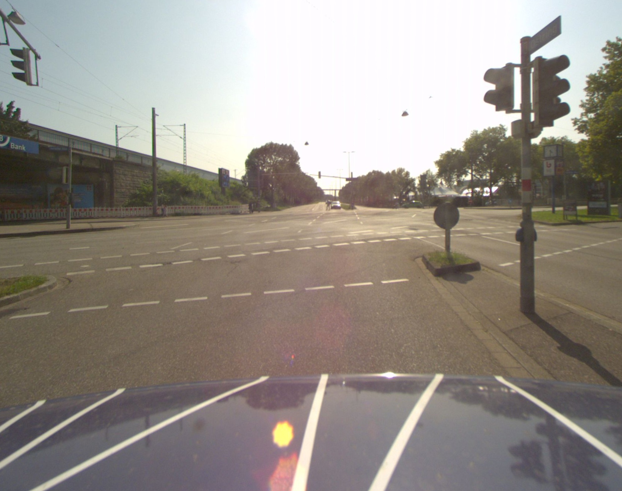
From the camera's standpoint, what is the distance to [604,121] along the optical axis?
27.5 meters

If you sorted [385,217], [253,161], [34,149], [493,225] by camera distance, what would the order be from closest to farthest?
[493,225], [385,217], [34,149], [253,161]

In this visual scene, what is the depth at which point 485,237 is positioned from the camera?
1384 centimetres

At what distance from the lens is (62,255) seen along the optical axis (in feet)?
37.0

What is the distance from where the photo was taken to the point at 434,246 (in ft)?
36.9

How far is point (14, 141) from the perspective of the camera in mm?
24299

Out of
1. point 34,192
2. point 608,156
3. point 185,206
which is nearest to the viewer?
point 608,156

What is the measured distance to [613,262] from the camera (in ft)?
27.8

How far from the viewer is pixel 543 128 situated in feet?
12.5

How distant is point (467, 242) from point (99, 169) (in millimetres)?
36958

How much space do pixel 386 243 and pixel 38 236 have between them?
16119 millimetres

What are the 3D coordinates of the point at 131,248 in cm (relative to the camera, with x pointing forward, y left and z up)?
(1243, 636, -4)

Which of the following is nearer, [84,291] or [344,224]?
[84,291]

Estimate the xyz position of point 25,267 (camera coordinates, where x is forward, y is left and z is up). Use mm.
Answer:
(9355, 7461, -515)

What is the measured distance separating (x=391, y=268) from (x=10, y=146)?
28.8m

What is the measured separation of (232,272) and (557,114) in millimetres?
6828

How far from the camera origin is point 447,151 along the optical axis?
70.6 m

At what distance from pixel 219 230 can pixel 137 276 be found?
10.7 m

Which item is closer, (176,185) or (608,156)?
(608,156)

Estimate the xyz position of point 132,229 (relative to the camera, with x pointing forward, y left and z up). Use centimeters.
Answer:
(1990, 1021, 101)

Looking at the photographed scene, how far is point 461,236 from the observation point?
1396 cm

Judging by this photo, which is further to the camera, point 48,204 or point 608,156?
point 48,204

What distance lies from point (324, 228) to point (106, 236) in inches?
416
